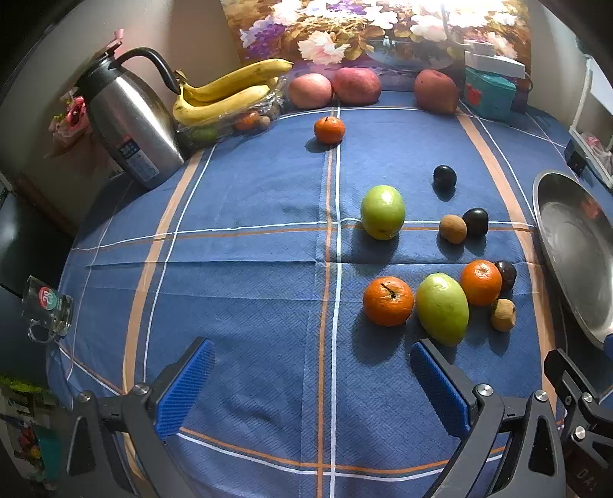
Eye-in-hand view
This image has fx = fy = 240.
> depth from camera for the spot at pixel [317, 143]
I'd say 27.7cm.
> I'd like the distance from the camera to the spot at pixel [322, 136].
It's roughly 26.1cm from the lens.
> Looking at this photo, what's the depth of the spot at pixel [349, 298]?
Estimated at 18.5cm.
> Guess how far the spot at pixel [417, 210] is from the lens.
Maybe 20.7cm.
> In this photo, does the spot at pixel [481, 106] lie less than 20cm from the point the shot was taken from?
no
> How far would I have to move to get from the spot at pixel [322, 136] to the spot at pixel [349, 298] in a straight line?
Around 20.6cm, point to point.
